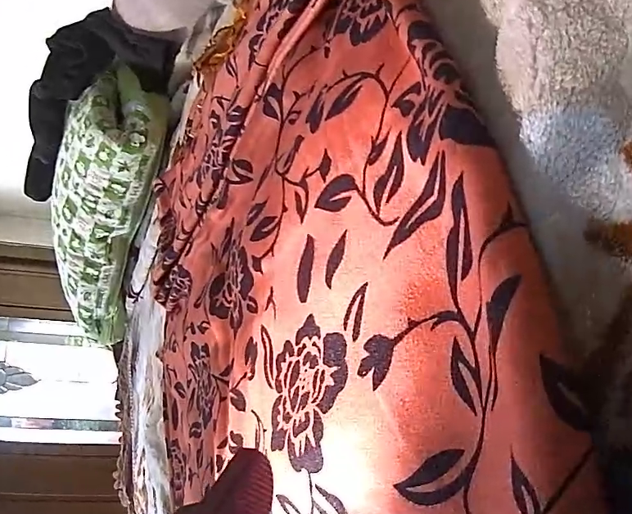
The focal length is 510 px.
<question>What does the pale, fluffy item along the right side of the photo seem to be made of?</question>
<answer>It seems to be made of soft, fuzzy plush fabric.</answer>
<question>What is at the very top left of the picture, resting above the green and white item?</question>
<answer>A black piece of cloth</answer>
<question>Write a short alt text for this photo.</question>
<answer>A coral cloth with a dark floral pattern lies among other fabrics, with a green and white patterned item and a window to the left.</answer>
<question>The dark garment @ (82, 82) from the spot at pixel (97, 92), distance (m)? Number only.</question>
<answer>0.06</answer>
